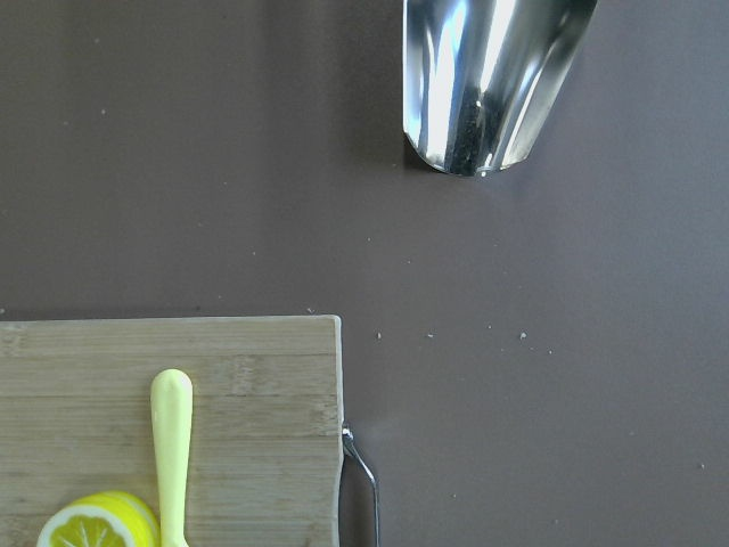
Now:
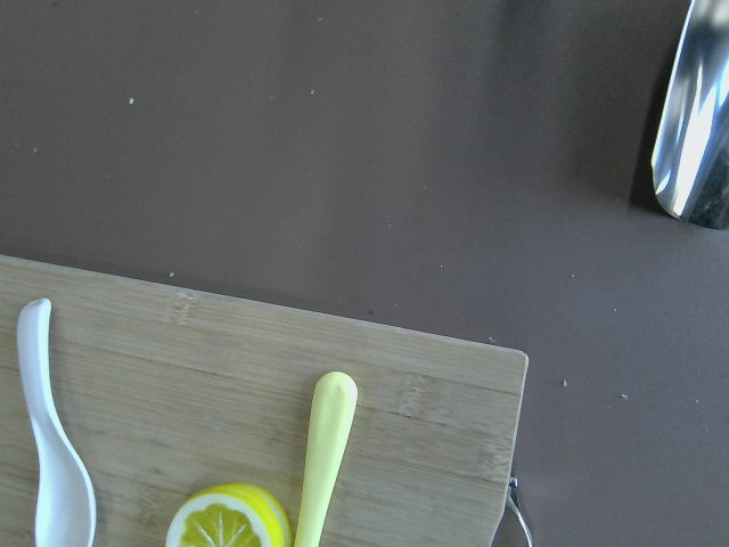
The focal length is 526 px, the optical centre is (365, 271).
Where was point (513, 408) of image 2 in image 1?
[333, 367]
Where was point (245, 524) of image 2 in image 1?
[106, 528]
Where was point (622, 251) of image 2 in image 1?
[405, 209]
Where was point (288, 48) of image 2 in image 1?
[72, 74]
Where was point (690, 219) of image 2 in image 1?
[455, 171]
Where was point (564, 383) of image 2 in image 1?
[378, 335]
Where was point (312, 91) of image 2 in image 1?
[103, 112]
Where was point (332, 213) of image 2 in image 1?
[144, 223]
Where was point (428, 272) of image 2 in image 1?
[243, 261]
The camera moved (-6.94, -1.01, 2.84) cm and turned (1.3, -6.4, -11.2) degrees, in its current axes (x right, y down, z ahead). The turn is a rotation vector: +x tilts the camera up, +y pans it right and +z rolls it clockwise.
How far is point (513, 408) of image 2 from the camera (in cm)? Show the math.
Same point in image 1: (333, 367)
Lens distortion: small
Corrected for the turn = (333, 367) rotated by (-1.3, 6.4, 11.2) degrees = (372, 377)
Shift in x = 372 − 513 = -141 px
Pixels from centre = 372 − 365 = 7 px
Depth = (focal length × move right − pixels from centre × move ahead) ÷ shift = (526 × (-6.94) − 7 × 2.84) ÷ (-141) = (-3650.44 − 19.88) ÷ (-141) = -3670.32 ÷ (-141) = 26.0 cm
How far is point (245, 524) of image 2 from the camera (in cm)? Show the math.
Same point in image 1: (106, 528)
Lens distortion: small
Corrected for the turn = (106, 528) rotated by (-1.3, 6.4, 11.2) degrees = (130, 482)
Shift in x = 130 − 245 = -115 px
Pixels from centre = 130 − 365 = -235 px
Depth = (focal length × move right − pixels from centre × move ahead) ÷ shift = (526 × (-6.94) − (-235) × 2.84) ÷ (-115) = (-3650.44 − (-667.4)) ÷ (-115) = -2983.04 ÷ (-115) = 25.9 cm
